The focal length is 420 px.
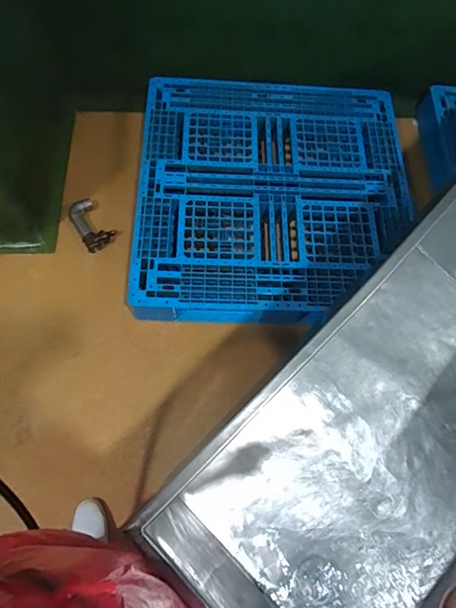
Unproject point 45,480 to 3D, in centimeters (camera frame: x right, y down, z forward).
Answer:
(-60.0, 57.9, 139.7)

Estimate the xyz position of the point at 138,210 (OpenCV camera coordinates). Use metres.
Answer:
(-0.361, -0.378, 1.708)

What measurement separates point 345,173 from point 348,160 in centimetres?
9.3

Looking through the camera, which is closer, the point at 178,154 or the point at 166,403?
the point at 166,403

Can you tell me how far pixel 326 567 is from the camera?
1.332 meters

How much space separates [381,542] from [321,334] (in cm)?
88.9

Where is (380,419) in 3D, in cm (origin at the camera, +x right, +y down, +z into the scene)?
(51.7, 39.2, 144.0)

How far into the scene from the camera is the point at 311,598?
4.281ft

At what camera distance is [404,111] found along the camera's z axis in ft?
7.275

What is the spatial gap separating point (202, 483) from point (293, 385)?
0.441 meters

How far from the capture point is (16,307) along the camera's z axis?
1.713m

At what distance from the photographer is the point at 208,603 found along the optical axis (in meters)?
0.801

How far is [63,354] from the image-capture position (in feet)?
5.341

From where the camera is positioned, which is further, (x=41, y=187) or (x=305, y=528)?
(x=41, y=187)

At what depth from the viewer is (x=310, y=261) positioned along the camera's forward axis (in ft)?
5.407

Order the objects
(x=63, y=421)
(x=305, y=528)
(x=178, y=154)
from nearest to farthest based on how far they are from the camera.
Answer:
(x=305, y=528)
(x=63, y=421)
(x=178, y=154)

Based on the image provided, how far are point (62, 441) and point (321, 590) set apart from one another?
967 mm

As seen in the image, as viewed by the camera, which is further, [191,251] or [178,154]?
[178,154]

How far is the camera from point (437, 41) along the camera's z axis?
1.940 metres

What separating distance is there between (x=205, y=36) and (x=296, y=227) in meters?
1.002

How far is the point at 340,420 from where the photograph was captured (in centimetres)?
142.9

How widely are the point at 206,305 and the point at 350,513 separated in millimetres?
845

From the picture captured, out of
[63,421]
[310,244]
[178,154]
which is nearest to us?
[63,421]
